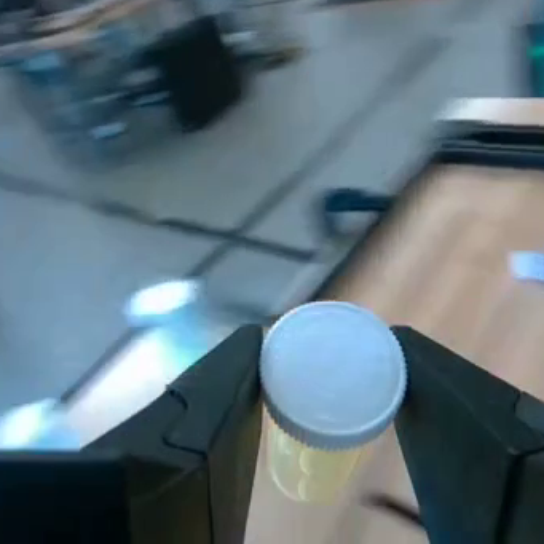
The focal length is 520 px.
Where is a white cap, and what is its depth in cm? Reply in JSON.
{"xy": [332, 361], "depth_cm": 9.2}
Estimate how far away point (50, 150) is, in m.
3.894
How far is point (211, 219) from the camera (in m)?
2.503
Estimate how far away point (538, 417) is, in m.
0.068
